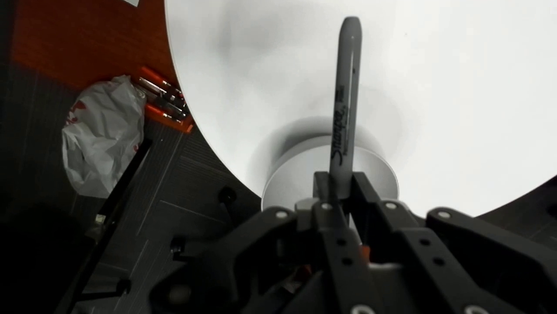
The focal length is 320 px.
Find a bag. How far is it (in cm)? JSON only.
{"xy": [105, 139], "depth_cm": 93.6}
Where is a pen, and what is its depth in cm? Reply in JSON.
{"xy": [346, 87], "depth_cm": 15.0}
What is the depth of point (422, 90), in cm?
39.4
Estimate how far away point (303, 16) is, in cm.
34.5
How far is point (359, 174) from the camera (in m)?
0.163
